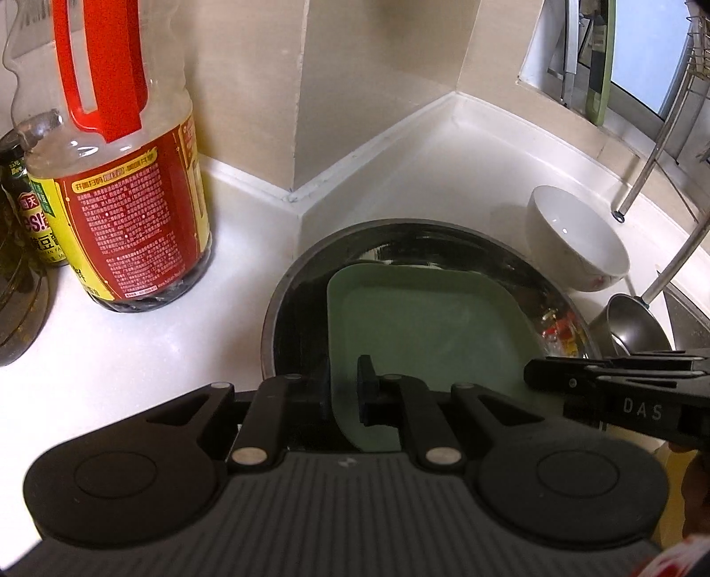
1. How far is point (467, 175) from me, looking through this camera (m)? Leave out the unit.
0.400
2. Which has the larger depth value, the green plate at (426, 329) or the oil bottle at (133, 213)?
green plate
3. What is the depth value of the wide steel basin at (284, 293) (m)? Leave out the unit.
0.173
4. Please determine whether the white tabletop at (133, 355) is closer to the camera than point (455, 219). (yes/no)
Yes.
5. Which is at less depth: point (515, 419) or point (435, 542)?
point (435, 542)
6. distance camera point (586, 338)
(in m) Leave out the unit.
0.184
7. In this photo, does point (247, 511) lie less than 0.03 m from the point the shot was taken from? (yes/no)
No.
